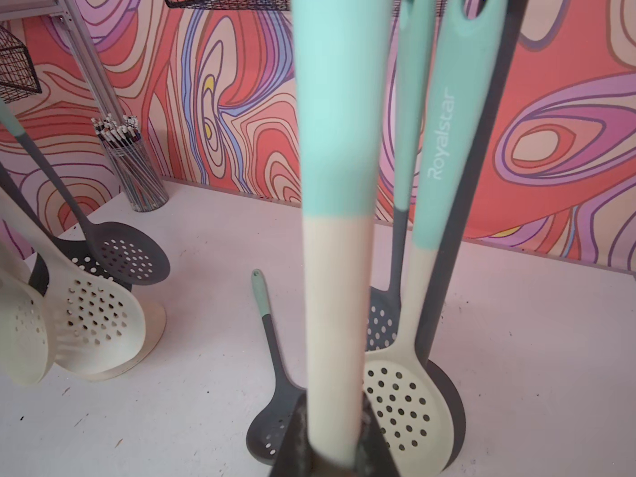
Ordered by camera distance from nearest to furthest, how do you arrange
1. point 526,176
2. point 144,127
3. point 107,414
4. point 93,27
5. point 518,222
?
point 107,414, point 526,176, point 518,222, point 93,27, point 144,127

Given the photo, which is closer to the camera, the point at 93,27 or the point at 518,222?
the point at 518,222

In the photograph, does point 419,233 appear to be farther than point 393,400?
No

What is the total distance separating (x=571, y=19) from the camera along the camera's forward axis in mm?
391

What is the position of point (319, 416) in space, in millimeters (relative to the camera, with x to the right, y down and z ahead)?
(0, 44, 79)

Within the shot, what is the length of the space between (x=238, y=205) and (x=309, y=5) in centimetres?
71.7

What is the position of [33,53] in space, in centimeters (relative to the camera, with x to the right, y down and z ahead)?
(-58.0, -35.4, 63.8)

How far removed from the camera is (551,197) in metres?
0.522

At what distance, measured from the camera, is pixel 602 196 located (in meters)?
0.488

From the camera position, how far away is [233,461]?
1.186 feet

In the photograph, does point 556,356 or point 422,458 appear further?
point 556,356

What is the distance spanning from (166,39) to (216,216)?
0.357 meters

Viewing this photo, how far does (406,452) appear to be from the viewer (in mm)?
261

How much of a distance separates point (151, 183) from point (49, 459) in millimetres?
504

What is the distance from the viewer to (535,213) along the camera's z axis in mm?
548

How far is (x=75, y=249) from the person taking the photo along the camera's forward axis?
37.0 cm

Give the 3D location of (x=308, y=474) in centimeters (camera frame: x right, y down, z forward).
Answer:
(-0.2, 4.9, 6.8)

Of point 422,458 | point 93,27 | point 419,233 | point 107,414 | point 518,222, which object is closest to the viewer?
point 419,233

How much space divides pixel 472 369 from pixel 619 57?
44.3 cm

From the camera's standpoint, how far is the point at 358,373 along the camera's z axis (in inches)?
3.04

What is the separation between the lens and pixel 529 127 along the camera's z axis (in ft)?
1.568

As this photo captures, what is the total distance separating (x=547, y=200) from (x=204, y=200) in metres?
0.734

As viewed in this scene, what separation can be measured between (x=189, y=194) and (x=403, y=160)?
2.372 ft
